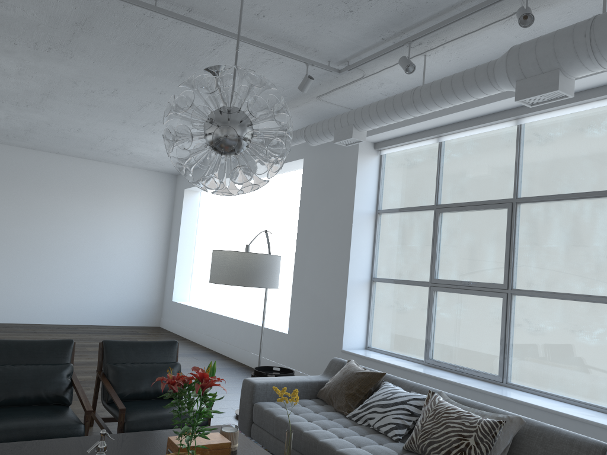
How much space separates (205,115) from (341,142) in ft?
10.4

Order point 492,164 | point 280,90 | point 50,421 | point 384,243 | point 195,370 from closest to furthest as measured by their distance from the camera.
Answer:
point 195,370 < point 50,421 < point 280,90 < point 384,243 < point 492,164

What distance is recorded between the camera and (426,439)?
9.53 ft

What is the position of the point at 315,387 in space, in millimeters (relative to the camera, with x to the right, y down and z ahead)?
(97, 1269, 4177)

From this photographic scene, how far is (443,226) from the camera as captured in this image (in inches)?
618

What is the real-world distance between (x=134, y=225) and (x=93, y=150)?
1.97 meters

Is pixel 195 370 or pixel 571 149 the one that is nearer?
pixel 195 370

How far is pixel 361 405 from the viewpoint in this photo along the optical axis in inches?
141

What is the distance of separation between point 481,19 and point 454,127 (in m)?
1.49

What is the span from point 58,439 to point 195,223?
829cm

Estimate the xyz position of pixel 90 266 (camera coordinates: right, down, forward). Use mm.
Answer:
(-4178, 773, 10307)

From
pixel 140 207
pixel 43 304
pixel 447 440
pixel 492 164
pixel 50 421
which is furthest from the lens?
pixel 492 164

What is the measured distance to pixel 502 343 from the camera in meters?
4.40

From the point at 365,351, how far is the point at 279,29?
11.2 feet

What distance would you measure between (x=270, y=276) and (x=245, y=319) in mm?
5096

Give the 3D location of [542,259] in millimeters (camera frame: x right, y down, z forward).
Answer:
(7808, 1057, 17203)

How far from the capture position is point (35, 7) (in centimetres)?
406

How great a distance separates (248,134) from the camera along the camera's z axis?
203 cm

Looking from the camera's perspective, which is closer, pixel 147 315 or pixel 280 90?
pixel 280 90

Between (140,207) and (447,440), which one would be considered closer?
(447,440)

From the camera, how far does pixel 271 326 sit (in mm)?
7450

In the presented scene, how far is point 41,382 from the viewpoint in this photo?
12.3 ft

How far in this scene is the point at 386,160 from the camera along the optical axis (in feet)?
51.0
